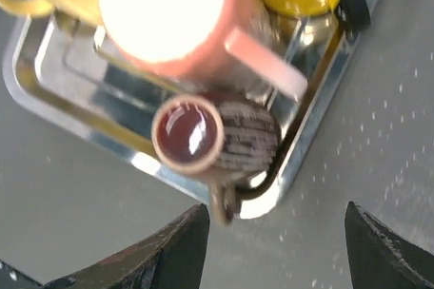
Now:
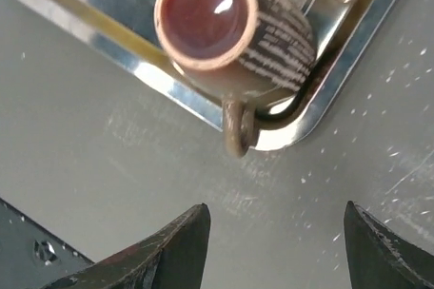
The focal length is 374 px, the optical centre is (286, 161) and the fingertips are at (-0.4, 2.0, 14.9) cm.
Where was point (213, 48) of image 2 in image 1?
[195, 159]
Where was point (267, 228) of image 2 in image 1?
[256, 281]
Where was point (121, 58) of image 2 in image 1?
[126, 154]
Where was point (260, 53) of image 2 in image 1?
[230, 154]
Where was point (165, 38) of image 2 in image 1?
[160, 152]
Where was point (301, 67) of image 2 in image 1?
[266, 152]
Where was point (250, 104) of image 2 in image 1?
[229, 185]
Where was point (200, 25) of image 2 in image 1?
[184, 144]
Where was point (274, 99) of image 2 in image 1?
[251, 174]
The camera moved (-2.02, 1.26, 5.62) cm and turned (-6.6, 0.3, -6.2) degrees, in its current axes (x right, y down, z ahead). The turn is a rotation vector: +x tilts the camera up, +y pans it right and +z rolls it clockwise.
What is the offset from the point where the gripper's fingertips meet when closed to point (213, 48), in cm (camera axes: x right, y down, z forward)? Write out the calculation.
In image 1: (195, 159)
Lens distortion: small
Corrected for the turn = (195, 159) rotated by (6.6, -0.3, 6.2) degrees = (195, 106)
Shift in y = 106 − 48 = 58 px
Pixels from centre = 106 − 161 = -55 px
Depth = (focal length × move down − pixels from centre × move ahead) ÷ shift = (374 × 1.26 − (-55) × 5.62) ÷ 58 = (471.24 − (-309.1)) ÷ 58 = 780.34 ÷ 58 = 13.5 cm
Right of the camera = (x − centre x) × depth ÷ focal length = (213 − 286) × 13.5 ÷ 374 = -2.6 cm
Down from the camera = (y − centre y) × depth ÷ focal length = (48 − 161) × 13.5 ÷ 374 = -4.1 cm
From the fingertips = (right, down, depth) − fingertips = (-2.6, -4.1, 13.5) − (-0.4, 2.0, 14.9) = (-2.2, -6.1, -1.4) cm
Would closing now pinch that exact spot? no
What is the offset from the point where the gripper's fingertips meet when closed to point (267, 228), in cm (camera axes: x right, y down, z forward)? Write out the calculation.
In image 1: (256, 281)
Lens distortion: small
Corrected for the turn = (256, 281) rotated by (6.6, -0.3, 6.2) degrees = (245, 231)
Shift in x = 245 − 267 = -22 px
Pixels from centre = 245 − 286 = -41 px
Depth = (focal length × move right − pixels from centre × move ahead) ÷ shift = (374 × (-2.02) − (-41) × 5.62) ÷ (-22) = (-755.48 − (-230.42)) ÷ (-22) = -525.06 ÷ (-22) = 23.9 cm
Right of the camera = (x − centre x) × depth ÷ focal length = (267 − 286) × 23.9 ÷ 374 = -1.2 cm
Down from the camera = (y − centre y) × depth ÷ focal length = (228 − 161) × 23.9 ÷ 374 = 4.3 cm
From the fingertips = (right, down, depth) − fingertips = (-1.2, 4.3, 23.9) − (-0.4, 2.0, 14.9) = (-0.8, 2.3, 9.0) cm
Would closing now pinch that exact spot? no
